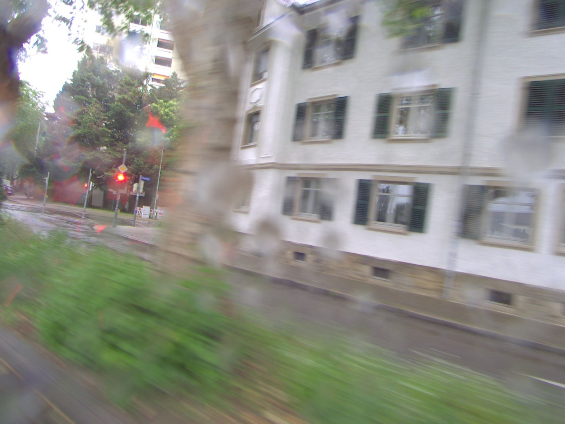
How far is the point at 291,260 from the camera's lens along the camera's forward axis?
13.7 metres

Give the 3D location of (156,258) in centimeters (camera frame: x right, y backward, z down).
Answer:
(-408, -1157, 146)

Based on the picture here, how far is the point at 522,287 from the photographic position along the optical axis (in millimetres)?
8992

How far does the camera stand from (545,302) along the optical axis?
867 cm

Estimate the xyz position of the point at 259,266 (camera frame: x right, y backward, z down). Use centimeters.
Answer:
(-77, -1199, 180)

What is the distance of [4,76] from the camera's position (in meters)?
8.03

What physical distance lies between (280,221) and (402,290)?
5651mm

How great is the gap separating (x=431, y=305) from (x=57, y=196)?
2248 inches

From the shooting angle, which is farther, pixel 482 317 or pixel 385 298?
pixel 385 298

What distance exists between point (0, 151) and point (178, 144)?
41.3 meters

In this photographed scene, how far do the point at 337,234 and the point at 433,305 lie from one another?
4442 mm

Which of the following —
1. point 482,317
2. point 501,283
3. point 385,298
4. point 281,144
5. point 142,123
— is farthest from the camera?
point 142,123

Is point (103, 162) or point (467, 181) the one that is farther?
point (103, 162)

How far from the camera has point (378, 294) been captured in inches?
371

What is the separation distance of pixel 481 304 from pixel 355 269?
13.1 ft

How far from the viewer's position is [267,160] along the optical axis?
49.9 ft

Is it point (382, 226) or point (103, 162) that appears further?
point (103, 162)

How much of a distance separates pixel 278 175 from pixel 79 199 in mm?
52356

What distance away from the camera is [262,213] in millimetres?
14935

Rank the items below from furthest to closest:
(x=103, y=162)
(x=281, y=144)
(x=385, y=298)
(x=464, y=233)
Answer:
(x=103, y=162)
(x=281, y=144)
(x=385, y=298)
(x=464, y=233)

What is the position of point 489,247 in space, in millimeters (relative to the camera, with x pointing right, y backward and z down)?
(5937, -9624, 982)

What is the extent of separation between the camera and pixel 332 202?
12.7m

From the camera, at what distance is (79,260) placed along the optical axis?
22.8 feet
